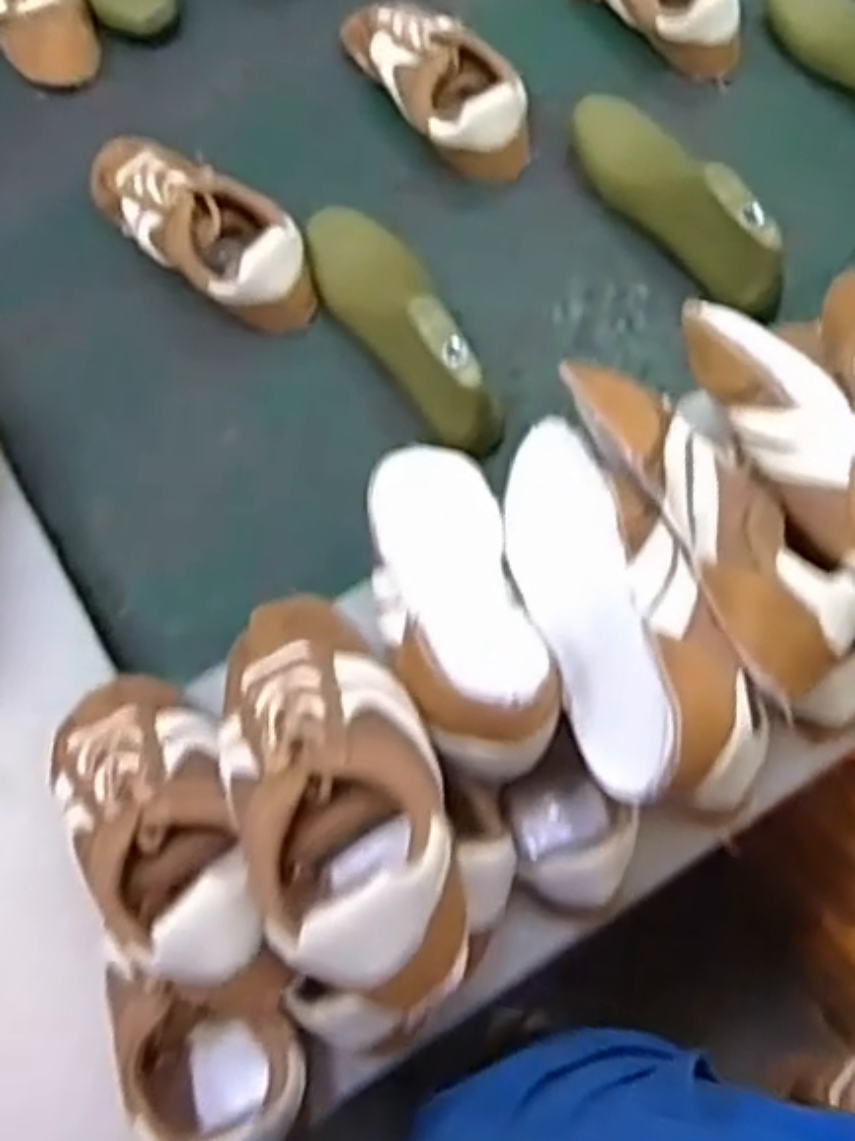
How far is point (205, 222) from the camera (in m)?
0.806
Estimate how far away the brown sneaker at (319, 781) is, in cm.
51.1
